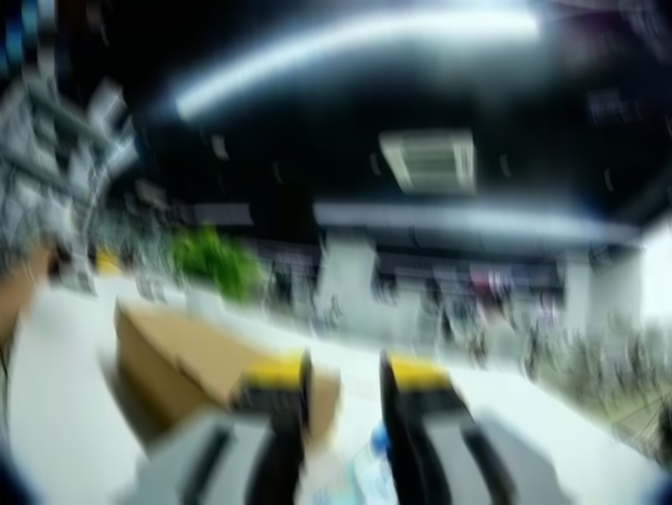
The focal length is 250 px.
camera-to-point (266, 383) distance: 0.08 meters
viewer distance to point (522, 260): 4.68 meters
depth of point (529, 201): 2.70 meters
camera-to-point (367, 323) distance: 1.30 meters
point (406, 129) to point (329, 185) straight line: 1.67 meters
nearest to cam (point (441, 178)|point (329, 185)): point (441, 178)
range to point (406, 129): 2.26 meters
